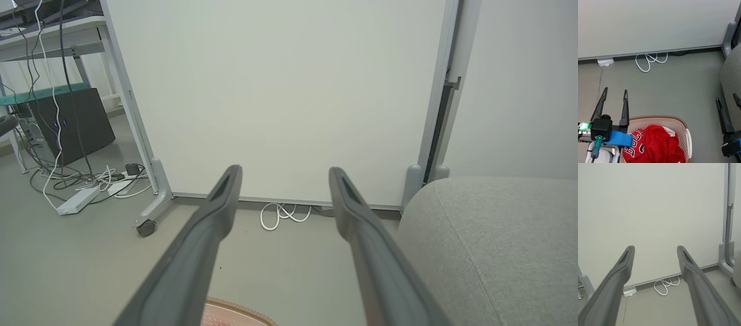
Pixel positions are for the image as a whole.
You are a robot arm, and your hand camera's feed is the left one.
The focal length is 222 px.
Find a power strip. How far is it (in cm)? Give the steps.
Position in the image: (79, 198)
Opposite edges: (62, 214), (98, 185)
Apparent size = √((98 − 62)² + (214 − 185)²) = 46 px
Physical size ≈ 21.2 cm
Depth = focal length × physical size / apparent size = 222 × 21.2 / 46 = 102.3 cm
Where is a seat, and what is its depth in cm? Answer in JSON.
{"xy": [492, 244], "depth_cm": 27.2}
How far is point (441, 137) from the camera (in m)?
0.647
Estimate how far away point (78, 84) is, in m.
1.631
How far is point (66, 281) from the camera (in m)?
0.672
